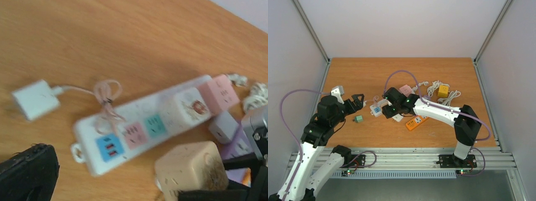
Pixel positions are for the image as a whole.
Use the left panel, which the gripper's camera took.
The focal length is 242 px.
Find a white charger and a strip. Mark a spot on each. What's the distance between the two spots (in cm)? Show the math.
White charger: at (34, 100), depth ≈ 30.9 cm
Strip: at (150, 124), depth ≈ 38.8 cm
Gap in the image plane ≈ 15.2 cm
Depth gap = 38.8 - 30.9 = 7.9 cm
Total distance = sqrt(gap in the image plane^2 + depth gap^2) = sqrt(15.2^2 + 7.9^2) = 17.1 cm
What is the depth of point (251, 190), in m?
0.212
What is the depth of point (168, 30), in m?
0.553
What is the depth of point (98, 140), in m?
0.331
